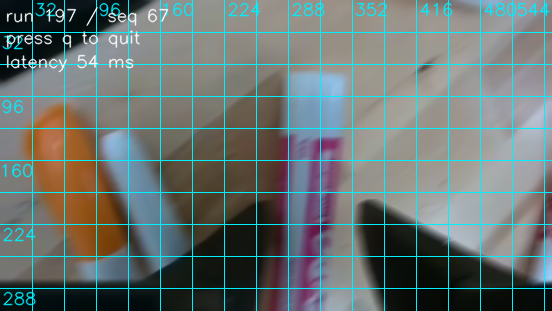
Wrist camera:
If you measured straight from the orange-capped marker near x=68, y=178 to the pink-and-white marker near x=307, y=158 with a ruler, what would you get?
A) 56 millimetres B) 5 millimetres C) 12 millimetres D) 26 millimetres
A
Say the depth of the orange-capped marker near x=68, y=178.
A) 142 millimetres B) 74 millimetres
B
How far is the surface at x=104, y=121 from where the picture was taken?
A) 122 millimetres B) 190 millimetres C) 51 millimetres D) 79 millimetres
D
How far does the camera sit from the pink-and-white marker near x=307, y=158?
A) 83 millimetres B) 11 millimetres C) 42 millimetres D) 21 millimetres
A
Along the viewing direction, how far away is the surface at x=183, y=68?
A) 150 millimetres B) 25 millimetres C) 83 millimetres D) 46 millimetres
C
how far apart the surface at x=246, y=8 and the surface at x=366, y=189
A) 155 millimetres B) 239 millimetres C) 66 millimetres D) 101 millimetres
C
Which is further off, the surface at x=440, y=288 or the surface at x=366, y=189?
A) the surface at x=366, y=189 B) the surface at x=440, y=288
A
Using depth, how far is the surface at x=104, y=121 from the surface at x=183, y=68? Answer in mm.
23 millimetres
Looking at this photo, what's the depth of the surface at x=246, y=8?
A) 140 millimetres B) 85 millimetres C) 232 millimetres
B
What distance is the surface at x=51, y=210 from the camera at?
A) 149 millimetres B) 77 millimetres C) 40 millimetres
B
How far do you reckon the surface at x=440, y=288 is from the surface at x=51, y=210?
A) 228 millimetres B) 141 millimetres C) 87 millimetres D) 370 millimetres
C
